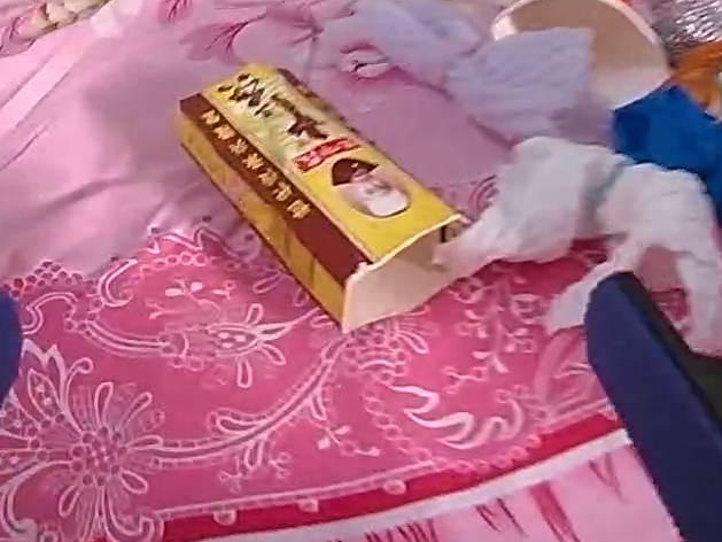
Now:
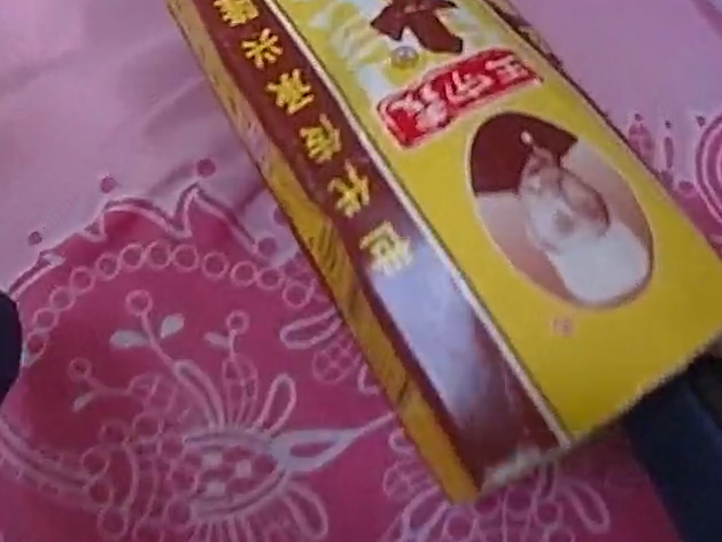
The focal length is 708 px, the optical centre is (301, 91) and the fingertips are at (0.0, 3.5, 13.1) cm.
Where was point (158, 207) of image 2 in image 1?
[185, 237]
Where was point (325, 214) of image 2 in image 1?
[271, 206]
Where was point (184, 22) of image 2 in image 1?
[193, 148]
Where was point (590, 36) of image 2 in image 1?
[409, 145]
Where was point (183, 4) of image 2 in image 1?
[193, 137]
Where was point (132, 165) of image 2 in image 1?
[170, 219]
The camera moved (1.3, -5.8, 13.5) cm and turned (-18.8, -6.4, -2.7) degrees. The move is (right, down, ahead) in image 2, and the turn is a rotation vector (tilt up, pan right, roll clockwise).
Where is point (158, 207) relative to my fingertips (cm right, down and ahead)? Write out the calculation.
Same point in image 1: (185, 237)
Lens distortion: small
Corrected for the turn = (185, 237) rotated by (18.8, 6.4, 2.7) degrees = (266, -2)
Disparity in y = -2 - 207 = -209 px
Pixels from centre = -2 - 91 = -93 px
Depth = (focal length * move down - pixels from centre * move ahead) / disparity = (708 * (-5.8) - (-93) * 13.5) / (-209) = (-4106.4 - (-1255.5)) / (-209) = -2850.9 / (-209) = 13.6 cm
Right of the camera = (x - centre x) * depth / focal length = (158 - 301) * 13.6 / 708 = -2.7 cm
Down from the camera = (y - centre y) * depth / focal length = (207 - 91) * 13.6 / 708 = 2.2 cm
From the fingertips = (right, down, depth) - fingertips = (-2.7, 2.2, 13.6) - (0.0, 3.5, 13.1) = (-2.7, -1.3, 0.5) cm
Between the fingers? maybe
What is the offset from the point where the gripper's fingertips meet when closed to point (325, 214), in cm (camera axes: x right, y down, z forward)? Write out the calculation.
Same point in image 1: (271, 206)
Lens distortion: small
Corrected for the turn = (271, 206) rotated by (18.8, 6.4, 2.7) degrees = (351, -28)
Disparity in y = -28 - 214 = -242 px
Pixels from centre = -28 - 91 = -119 px
Depth = (focal length * move down - pixels from centre * move ahead) / disparity = (708 * (-5.8) - (-119) * 13.5) / (-242) = (-4106.4 - (-1606.5)) / (-242) = -2499.9 / (-242) = 10.3 cm
Right of the camera = (x - centre x) * depth / focal length = (325 - 301) * 10.3 / 708 = 0.3 cm
Down from the camera = (y - centre y) * depth / focal length = (214 - 91) * 10.3 / 708 = 1.8 cm
From the fingertips = (right, down, depth) - fingertips = (0.3, 1.8, 10.3) - (0.0, 3.5, 13.1) = (0.3, -1.7, -2.8) cm
Between the fingers? no
